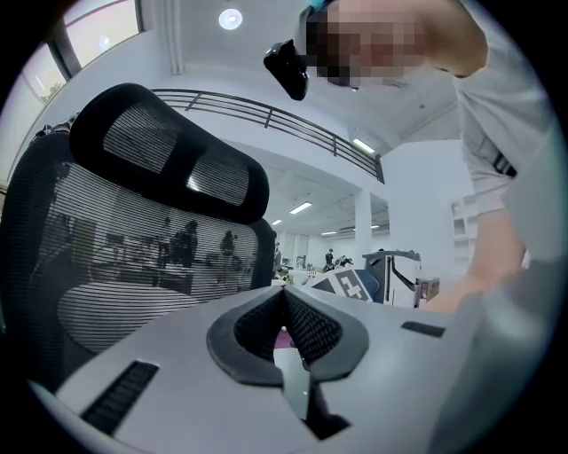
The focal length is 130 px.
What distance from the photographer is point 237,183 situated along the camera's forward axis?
233mm

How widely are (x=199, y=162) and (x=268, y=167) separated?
2.172 meters

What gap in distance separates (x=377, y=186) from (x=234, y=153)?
9.728 ft

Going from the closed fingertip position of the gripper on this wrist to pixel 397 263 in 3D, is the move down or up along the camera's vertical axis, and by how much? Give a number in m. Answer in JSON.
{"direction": "down", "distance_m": 0.356}

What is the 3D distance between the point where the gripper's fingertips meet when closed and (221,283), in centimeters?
17.2

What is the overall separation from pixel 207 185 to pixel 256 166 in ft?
0.351

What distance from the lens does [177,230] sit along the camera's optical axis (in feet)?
0.579

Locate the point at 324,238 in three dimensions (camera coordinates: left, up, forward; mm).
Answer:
(-1565, -490, 5061)

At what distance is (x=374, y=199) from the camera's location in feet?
7.963

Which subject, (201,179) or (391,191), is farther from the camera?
(391,191)

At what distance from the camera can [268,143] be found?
1.681 m

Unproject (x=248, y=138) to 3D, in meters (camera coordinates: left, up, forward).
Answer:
(0.488, 1.179, 1.595)

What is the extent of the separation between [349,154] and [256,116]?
75.44 inches

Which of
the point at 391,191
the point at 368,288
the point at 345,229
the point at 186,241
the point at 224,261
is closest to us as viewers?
the point at 186,241

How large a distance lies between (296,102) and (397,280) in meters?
3.529

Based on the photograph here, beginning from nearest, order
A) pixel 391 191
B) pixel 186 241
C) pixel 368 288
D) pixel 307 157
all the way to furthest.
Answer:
pixel 186 241, pixel 368 288, pixel 307 157, pixel 391 191

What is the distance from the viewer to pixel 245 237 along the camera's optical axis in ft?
0.870

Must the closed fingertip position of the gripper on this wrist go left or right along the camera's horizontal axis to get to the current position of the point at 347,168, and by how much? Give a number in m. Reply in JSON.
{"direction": "right", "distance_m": 1.094}

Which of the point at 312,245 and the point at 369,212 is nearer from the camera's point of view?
the point at 369,212

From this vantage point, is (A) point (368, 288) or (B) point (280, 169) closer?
(A) point (368, 288)

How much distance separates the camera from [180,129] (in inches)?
5.95

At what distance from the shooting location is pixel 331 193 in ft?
9.426

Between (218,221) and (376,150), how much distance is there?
15.686 feet

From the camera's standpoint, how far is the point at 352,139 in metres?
3.107

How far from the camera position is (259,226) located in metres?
0.295

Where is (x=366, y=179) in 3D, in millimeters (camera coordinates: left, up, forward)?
(-1579, 879, 2240)

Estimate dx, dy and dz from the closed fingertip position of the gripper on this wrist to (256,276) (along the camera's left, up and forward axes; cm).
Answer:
(6.6, -5.6, 16.4)
